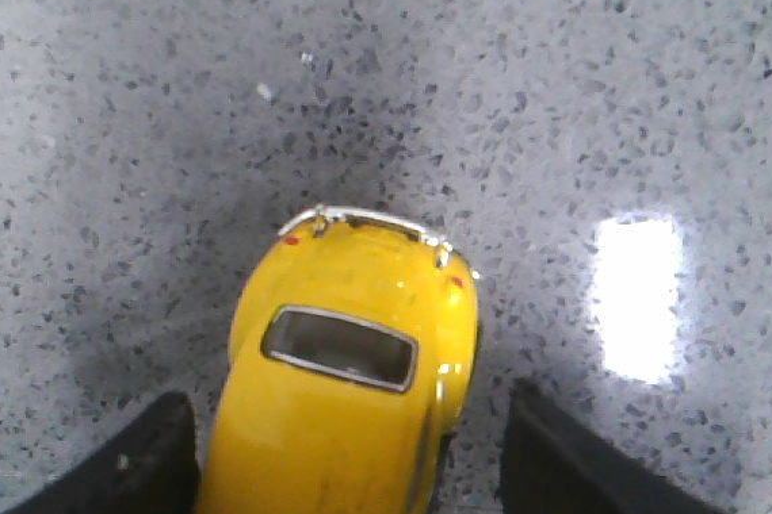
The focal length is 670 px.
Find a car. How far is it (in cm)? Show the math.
Position in the image: (352, 340)
Endpoints: (218, 410), (437, 461)
Apparent size = sqrt((437 - 218)^2 + (461 - 410)^2) = 225 px
Physical size: about 3.9 cm
Distance = focal length * physical size / apparent size = 670 * 3.9 / 225 = 11.6 cm
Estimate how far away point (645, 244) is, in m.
0.131
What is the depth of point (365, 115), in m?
0.138
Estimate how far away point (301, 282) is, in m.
0.117
